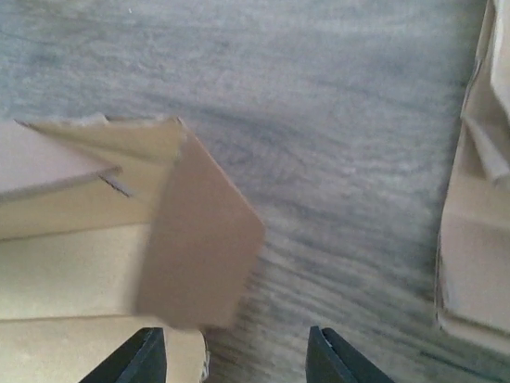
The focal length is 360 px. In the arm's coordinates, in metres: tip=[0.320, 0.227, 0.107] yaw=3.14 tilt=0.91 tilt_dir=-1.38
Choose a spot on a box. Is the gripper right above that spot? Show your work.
Box: at (482, 279)
Spot straight below the gripper: (281, 370)
Offset right in the image ≈ 0.089 m
Offset up in the image ≈ 0.033 m
Image right, in the arm's axes = (cos(yaw), sin(yaw)) = (cos(3.14), sin(3.14)) = (-1.000, 0.002)
Image up, in the arm's axes = (-sin(yaw), cos(yaw)) = (-0.002, -1.000)
Move = offset right × image right + offset up × image up = 0.089 × (-1.000, 0.002) + 0.033 × (-0.002, -1.000) = (-0.089, -0.033) m
Goal = tip + move = (0.320, 0.227) + (-0.089, -0.033) = (0.231, 0.194) m
Length of the move = √((-0.089)² + (-0.033)²) = 0.095 m
Lined up (within 0.02 m)? 0.095 ≥ 0.02, so no
